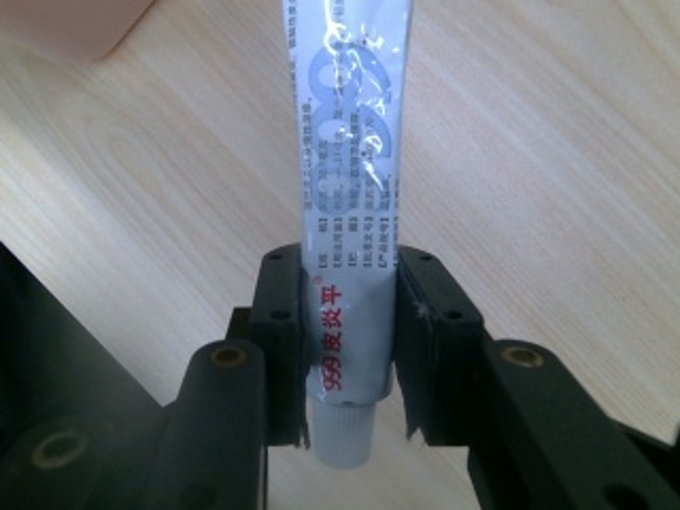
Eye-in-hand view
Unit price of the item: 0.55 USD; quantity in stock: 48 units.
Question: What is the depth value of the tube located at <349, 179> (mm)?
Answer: 87 millimetres

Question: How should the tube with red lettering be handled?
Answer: It should be held with gentle pressure so that its contents are not squeezed out.

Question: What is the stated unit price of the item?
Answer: 0.55 USD

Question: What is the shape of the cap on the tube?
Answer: Roughly cylindrical

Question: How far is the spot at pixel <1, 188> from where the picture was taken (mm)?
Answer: 200 millimetres

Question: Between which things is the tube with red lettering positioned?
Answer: Between two black gripper jaws

